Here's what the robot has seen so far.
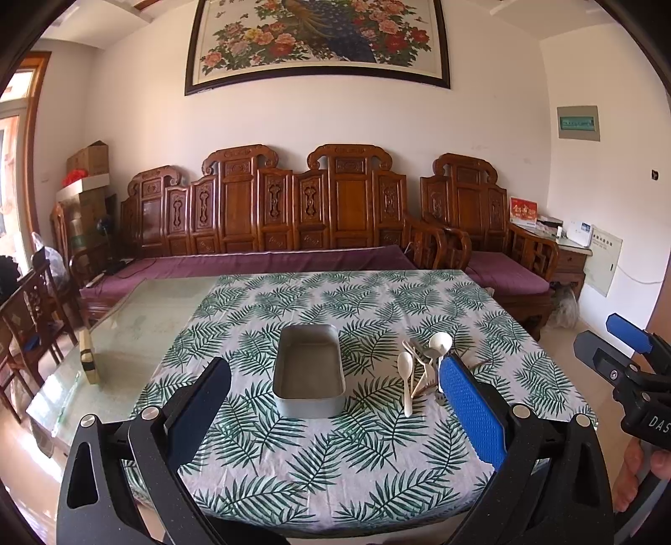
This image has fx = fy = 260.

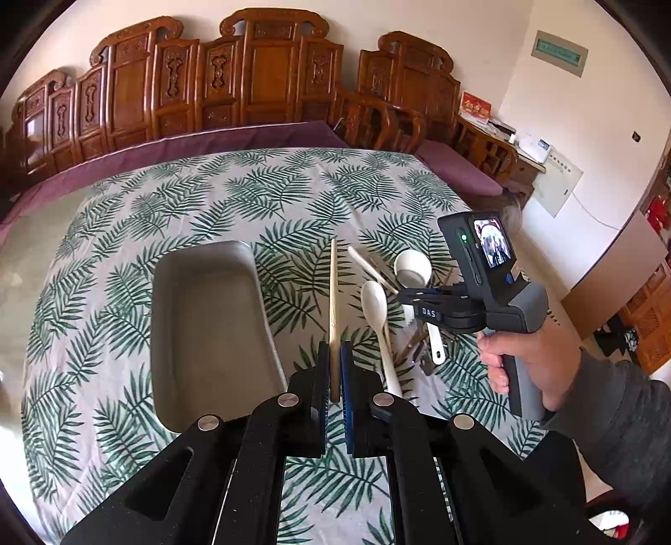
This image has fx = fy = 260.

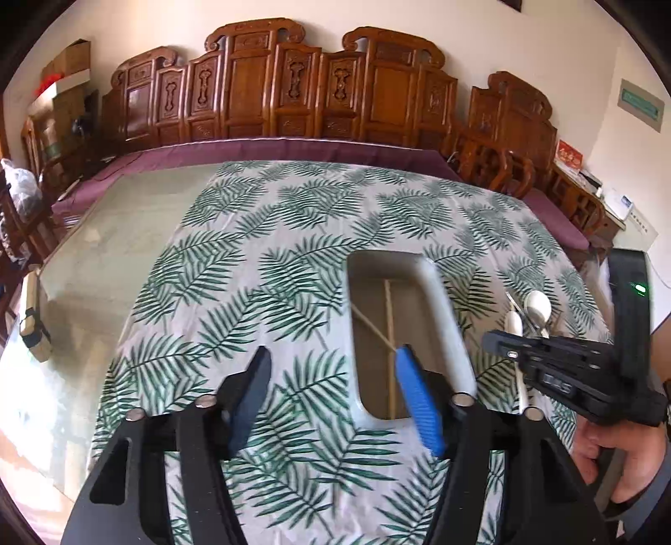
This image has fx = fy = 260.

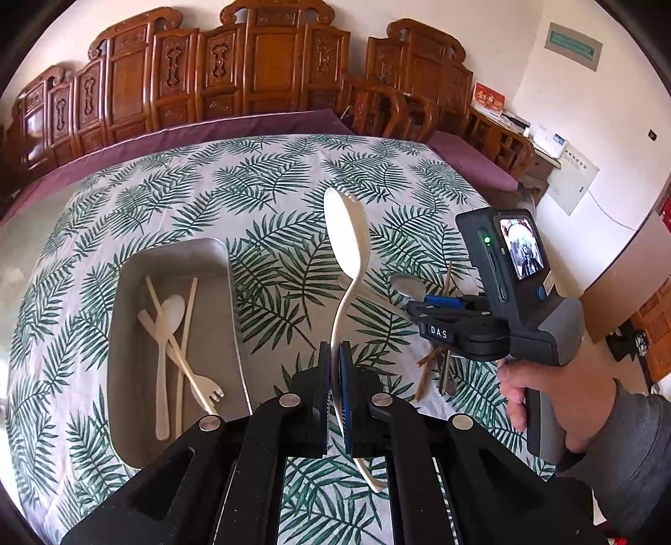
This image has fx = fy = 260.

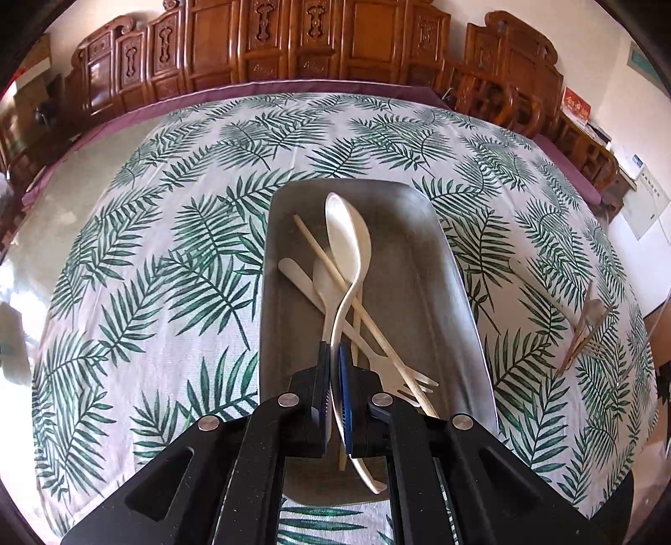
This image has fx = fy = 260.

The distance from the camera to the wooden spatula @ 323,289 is 18.5 cm.
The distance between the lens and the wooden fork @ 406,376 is 15.6 cm.
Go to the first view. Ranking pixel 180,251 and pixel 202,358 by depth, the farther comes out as pixel 180,251.
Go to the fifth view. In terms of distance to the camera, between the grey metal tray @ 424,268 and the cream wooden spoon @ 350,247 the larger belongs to the grey metal tray.
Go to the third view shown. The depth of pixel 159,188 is 50.6 cm.
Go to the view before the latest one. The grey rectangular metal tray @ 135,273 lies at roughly 21.1 cm from the camera.
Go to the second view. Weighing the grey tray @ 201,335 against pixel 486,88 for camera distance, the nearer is the grey tray @ 201,335.
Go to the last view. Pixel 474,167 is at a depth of 32.8 cm.
